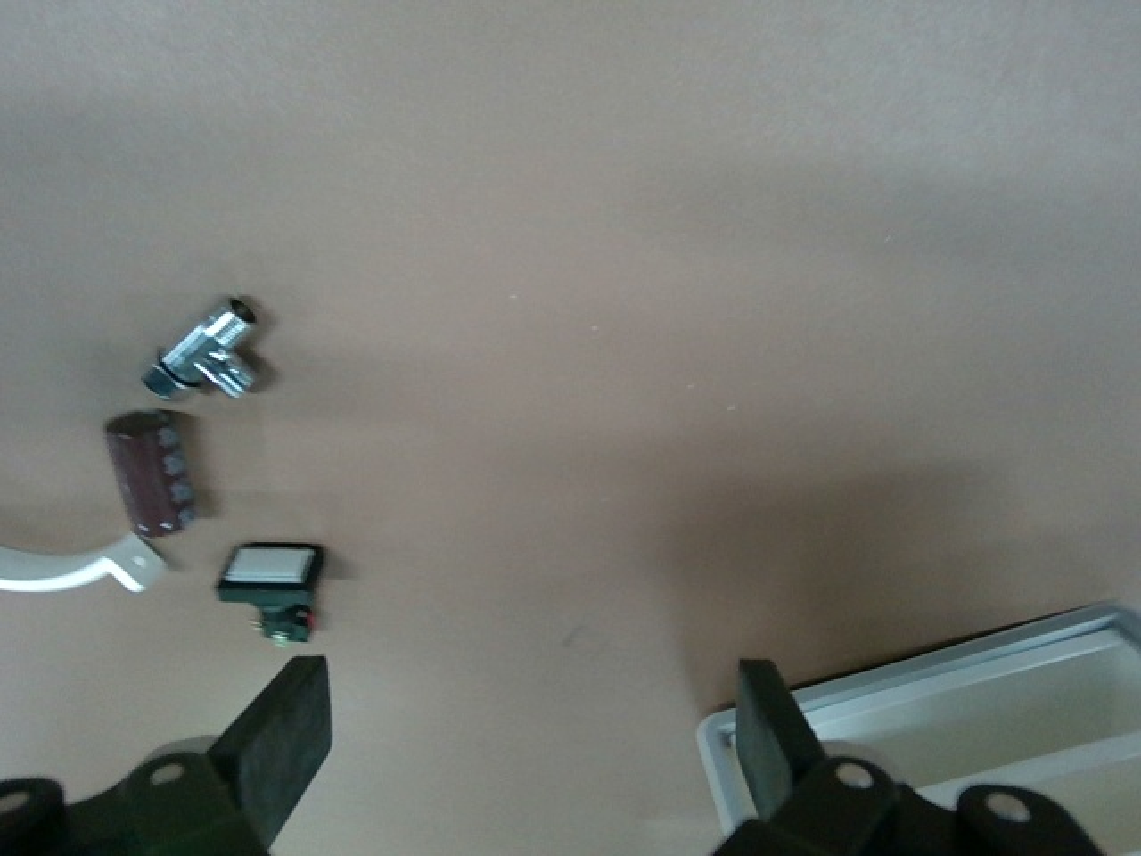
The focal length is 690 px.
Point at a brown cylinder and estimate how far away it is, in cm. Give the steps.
Position in the image: (148, 475)
Opposite edges: (135, 412), (169, 534)
Size in the image = √((169 - 135)² + (534 - 412)²) = 127 px
Real size ≈ 6.5 cm
Distance = focal length · real size / size in the image = 690 · 6.5 / 127 = 35.3 cm
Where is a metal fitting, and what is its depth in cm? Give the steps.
Position in the image: (205, 350)
Opposite edges: (188, 334), (238, 395)
Size in the image = √((238 - 188)² + (395 - 334)²) = 79 px
Real size ≈ 3.5 cm
Distance = focal length · real size / size in the image = 690 · 3.5 / 79 = 30.6 cm
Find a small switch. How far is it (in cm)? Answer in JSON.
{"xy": [266, 582], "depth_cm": 36.9}
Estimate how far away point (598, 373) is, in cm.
35.4
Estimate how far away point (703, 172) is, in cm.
31.2
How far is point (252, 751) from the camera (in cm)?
11.5
